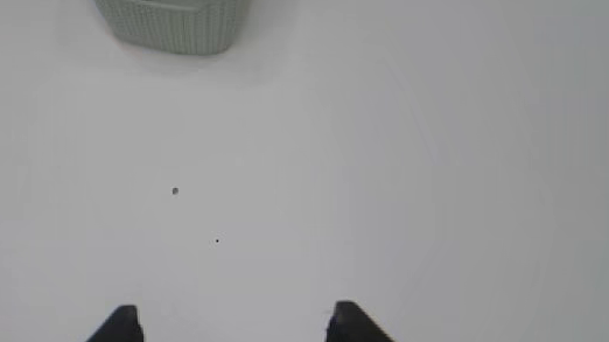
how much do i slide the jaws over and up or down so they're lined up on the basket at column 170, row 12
Left 1.7 inches / up 0.7 inches.
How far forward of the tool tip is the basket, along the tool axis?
15.9 inches.
